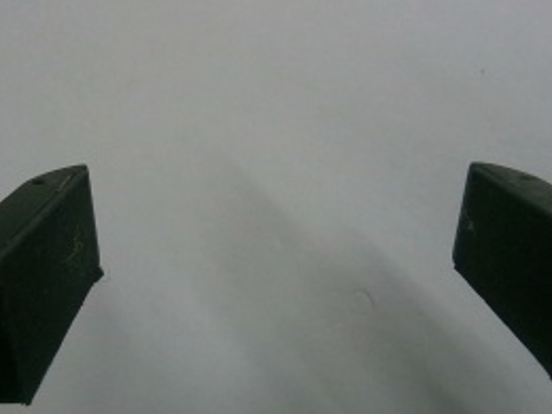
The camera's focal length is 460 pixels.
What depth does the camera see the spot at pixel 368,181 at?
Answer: Its depth is about 14.7 centimeters.
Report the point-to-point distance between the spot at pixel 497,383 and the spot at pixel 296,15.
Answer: Best guess: 14.4 centimeters.
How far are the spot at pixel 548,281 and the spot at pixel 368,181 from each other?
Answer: Close to 7.2 centimeters.
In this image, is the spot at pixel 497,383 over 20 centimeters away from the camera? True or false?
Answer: false
